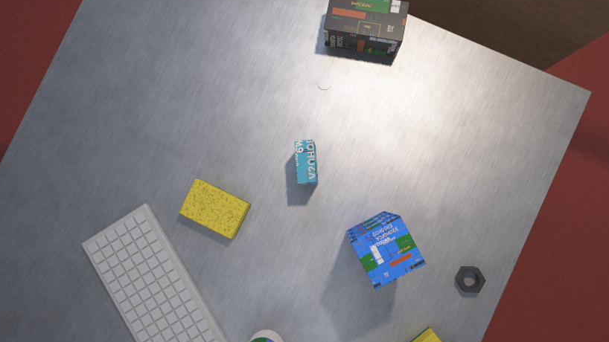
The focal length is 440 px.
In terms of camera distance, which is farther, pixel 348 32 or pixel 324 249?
pixel 324 249

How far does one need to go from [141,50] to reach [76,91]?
13.7 centimetres

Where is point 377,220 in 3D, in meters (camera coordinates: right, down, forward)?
(0.105, 0.071, 0.630)

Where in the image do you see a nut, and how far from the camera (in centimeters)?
(478, 281), 70.5 centimeters

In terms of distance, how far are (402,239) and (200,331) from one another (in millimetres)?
389

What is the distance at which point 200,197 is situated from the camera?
725mm

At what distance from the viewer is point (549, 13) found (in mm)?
819

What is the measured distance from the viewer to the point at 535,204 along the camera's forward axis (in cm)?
71.8

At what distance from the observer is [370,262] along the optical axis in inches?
21.48

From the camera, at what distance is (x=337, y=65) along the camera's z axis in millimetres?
756

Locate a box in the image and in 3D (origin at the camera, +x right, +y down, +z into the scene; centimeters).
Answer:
(385, 248), at (10.0, 9.7, 54.5)

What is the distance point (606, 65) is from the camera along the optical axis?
1.552m

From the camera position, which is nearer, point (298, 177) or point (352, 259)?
point (298, 177)

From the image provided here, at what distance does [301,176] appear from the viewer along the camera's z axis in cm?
66.6

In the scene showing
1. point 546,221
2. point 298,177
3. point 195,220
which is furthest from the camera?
point 546,221

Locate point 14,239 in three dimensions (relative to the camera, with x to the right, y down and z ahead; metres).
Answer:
(-0.509, 0.119, 0.778)

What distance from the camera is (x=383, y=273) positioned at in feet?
1.784

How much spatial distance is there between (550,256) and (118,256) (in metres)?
1.419

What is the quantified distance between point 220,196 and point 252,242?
96 mm
